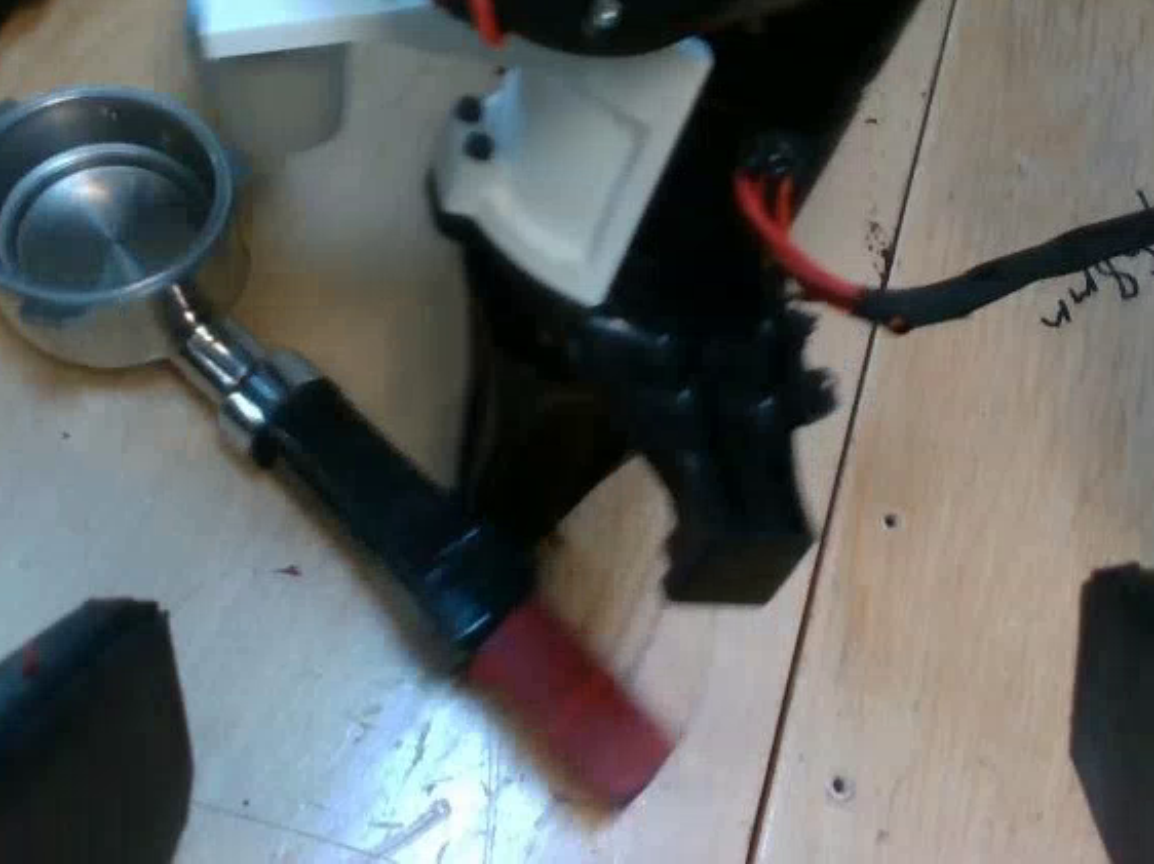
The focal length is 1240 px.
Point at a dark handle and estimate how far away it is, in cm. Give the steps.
Pixel: (469, 575)
Edge pixels: (287, 398), (503, 614)
Size in the image = sqrt((503 - 287)^2 + (614 - 398)^2) = 305 px
Actual size ≈ 7.1 cm
Distance = focal length * actual size / size in the image = 1240 * 7.1 / 305 = 28.9 cm
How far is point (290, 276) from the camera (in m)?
0.322
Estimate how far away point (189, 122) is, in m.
0.288
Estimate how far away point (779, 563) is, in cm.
20.0
